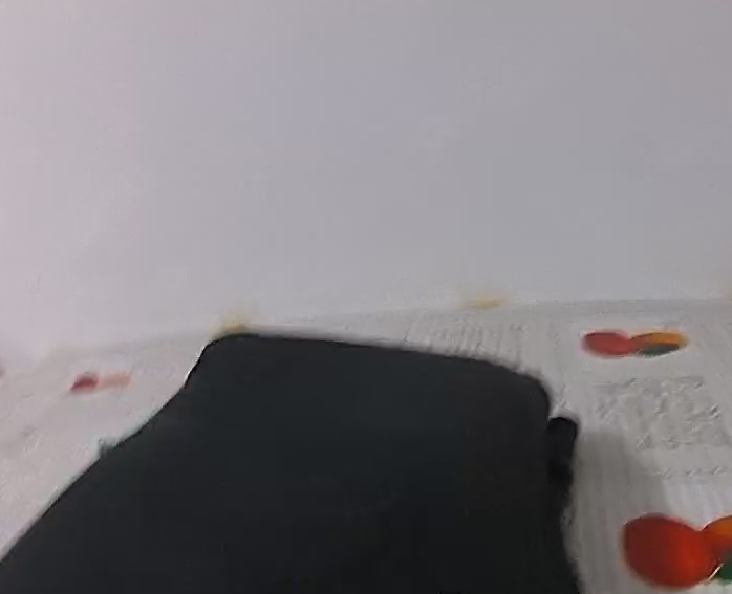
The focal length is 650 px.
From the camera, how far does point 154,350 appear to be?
60.8cm

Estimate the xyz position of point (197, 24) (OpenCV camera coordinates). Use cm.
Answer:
(-17.0, -26.1, 56.9)

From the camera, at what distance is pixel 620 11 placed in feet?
1.59

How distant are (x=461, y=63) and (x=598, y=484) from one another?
374 mm

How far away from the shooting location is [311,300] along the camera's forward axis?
0.62m

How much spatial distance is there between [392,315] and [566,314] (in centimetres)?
15.3

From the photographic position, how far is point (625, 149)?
516mm

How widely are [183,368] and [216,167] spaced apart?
18.9 cm

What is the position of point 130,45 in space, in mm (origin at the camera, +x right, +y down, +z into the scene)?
(-243, -255, 587)

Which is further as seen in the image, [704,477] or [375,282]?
[375,282]

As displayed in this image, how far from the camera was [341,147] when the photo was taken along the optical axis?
1.875 ft

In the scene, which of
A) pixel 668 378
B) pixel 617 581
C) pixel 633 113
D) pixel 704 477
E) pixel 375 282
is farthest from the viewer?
pixel 375 282

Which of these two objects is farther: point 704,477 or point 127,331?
point 127,331

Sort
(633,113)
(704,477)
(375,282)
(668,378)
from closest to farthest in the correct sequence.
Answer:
1. (704,477)
2. (668,378)
3. (633,113)
4. (375,282)

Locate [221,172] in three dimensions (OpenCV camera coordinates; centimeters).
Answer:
(-13.9, -12.1, 60.3)

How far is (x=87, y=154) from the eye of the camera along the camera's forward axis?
63.1 cm

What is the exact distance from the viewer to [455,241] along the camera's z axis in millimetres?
571

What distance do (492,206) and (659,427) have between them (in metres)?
0.27

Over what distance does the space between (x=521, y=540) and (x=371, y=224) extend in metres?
0.39

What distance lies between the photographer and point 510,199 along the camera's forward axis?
0.55 meters

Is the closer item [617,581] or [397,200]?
[617,581]

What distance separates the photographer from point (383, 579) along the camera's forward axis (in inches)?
8.71

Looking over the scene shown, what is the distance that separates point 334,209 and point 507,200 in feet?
0.50
